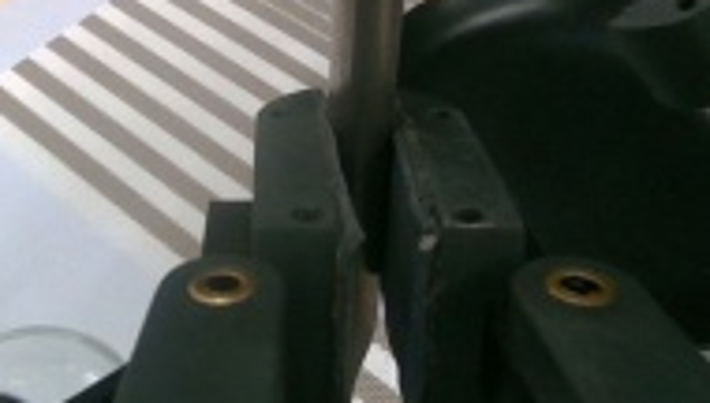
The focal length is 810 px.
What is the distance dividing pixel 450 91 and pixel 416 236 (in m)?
0.342

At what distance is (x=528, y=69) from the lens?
0.418 m

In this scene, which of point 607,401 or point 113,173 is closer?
point 607,401

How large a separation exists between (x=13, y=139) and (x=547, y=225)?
252mm

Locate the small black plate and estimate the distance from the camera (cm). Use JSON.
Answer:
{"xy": [644, 166], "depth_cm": 39.2}

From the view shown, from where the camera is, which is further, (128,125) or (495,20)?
(495,20)

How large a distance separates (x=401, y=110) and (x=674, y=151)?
0.340 metres

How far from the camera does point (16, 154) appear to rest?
373 mm

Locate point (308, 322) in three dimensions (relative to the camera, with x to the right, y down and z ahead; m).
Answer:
(-0.004, 0.010, 0.071)

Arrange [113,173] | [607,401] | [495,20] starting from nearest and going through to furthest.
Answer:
[607,401], [113,173], [495,20]

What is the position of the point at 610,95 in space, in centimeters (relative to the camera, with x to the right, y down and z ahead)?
(12.6, -5.4, 41.2)

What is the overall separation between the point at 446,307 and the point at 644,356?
0.058 ft

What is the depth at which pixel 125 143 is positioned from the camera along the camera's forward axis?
1.254 ft

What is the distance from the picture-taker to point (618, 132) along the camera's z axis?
1.316ft

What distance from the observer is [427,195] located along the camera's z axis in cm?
7.3

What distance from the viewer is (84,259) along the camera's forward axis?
346mm

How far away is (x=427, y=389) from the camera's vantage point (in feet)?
0.244

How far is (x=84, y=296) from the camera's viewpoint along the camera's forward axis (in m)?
0.337
